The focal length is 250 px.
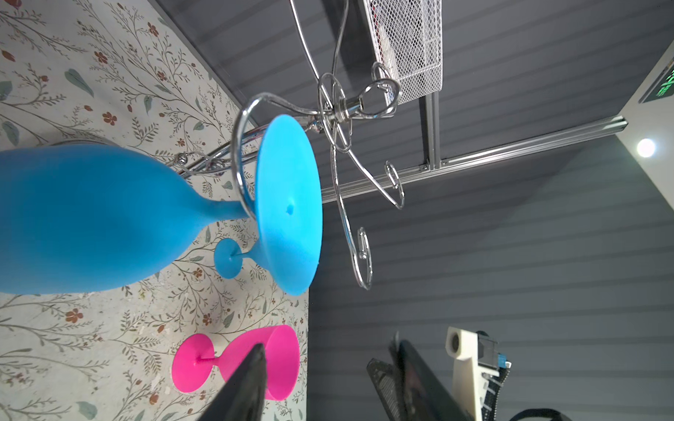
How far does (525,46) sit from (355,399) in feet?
2.933

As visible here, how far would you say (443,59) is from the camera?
1.869 ft

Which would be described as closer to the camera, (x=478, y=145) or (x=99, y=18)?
(x=99, y=18)

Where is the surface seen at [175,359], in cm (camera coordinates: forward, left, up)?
(35.0, 23.4, -20.3)

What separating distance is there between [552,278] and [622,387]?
0.713ft

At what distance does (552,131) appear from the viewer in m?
0.762

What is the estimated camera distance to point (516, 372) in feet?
1.904

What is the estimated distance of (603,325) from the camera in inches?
22.22

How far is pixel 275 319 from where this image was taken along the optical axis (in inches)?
23.07

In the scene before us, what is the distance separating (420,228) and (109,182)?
0.795 metres

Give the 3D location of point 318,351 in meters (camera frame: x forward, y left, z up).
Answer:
(0.759, 0.057, -0.408)

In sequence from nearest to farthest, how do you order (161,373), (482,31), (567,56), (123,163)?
(123,163)
(161,373)
(482,31)
(567,56)

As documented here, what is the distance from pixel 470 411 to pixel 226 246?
44.0 cm

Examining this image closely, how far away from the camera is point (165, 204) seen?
0.120m

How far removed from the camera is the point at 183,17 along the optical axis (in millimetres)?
483

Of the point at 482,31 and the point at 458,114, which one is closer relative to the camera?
the point at 482,31

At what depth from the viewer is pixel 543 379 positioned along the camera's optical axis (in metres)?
0.560
